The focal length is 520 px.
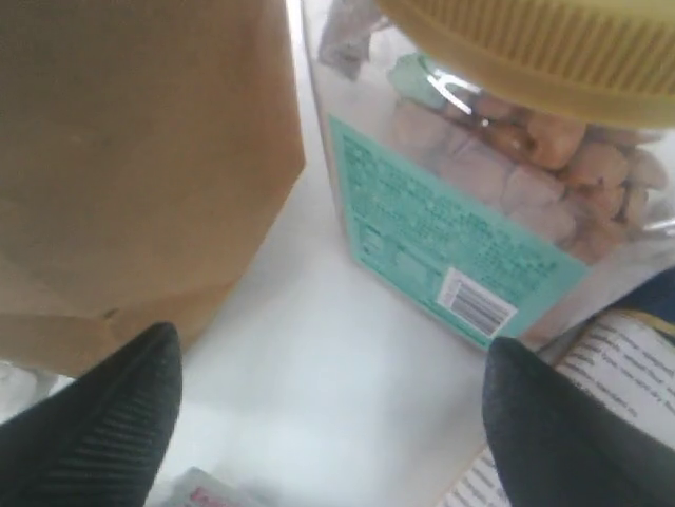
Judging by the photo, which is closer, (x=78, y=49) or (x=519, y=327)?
(x=78, y=49)

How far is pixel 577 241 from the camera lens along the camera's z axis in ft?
0.347

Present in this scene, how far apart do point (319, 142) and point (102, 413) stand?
190 millimetres

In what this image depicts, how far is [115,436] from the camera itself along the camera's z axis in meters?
0.086

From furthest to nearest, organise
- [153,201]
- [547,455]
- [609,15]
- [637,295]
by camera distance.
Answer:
[637,295] > [153,201] > [547,455] > [609,15]

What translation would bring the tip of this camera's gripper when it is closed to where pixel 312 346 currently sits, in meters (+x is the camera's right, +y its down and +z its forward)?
(-0.009, 0.015, 0.093)

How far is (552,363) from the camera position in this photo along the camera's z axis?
19.0 cm

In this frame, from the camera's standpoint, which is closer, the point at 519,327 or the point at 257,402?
the point at 519,327

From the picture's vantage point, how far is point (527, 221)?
4.33 inches

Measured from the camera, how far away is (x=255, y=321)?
219mm

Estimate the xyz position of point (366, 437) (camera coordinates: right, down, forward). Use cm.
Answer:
(1.1, 7.7, 19.5)

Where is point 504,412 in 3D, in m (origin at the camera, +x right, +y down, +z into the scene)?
(0.034, 0.037, 0.106)

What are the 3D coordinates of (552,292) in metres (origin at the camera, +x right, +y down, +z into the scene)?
(0.053, 0.015, 0.129)

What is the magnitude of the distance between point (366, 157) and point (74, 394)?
0.084 meters

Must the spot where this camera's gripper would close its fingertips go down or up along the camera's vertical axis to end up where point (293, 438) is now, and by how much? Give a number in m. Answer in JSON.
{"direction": "down", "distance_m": 0.047}

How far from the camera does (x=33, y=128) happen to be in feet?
0.330

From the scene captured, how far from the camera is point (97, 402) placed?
82 millimetres

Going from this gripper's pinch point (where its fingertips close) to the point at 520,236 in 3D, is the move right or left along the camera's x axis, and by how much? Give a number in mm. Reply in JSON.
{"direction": "right", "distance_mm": 42}

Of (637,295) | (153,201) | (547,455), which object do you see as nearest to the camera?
(547,455)

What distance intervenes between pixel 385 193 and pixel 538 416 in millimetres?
70

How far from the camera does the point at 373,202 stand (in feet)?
0.502

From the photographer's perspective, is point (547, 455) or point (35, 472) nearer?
point (35, 472)

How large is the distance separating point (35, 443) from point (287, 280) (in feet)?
0.513

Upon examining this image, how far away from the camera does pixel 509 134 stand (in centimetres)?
9.7

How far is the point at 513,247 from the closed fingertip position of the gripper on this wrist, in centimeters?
5.1

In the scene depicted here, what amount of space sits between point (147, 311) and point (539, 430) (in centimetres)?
12.7
